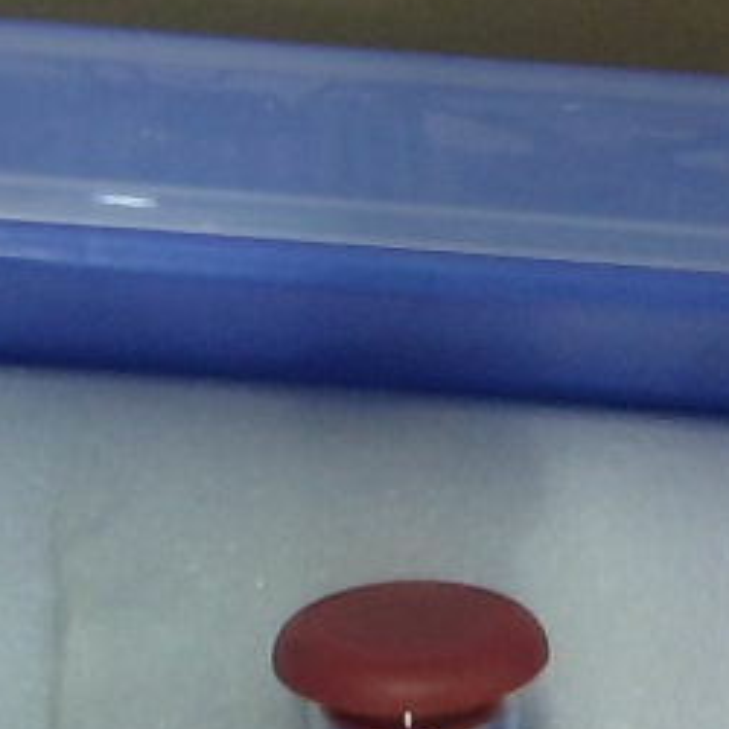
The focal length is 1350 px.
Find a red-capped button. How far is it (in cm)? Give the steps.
Pixel: (403, 657)
Opposite edges: (272, 657), (546, 657)
Size in the image = 546 - 272 = 274 px
Real size ≈ 3.7 cm
Distance from the camera = focal length · real size / size in the image = 1350 · 3.7 / 274 = 18.2 cm
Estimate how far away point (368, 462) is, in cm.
21.0
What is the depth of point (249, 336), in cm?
19.4
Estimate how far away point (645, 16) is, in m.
0.23
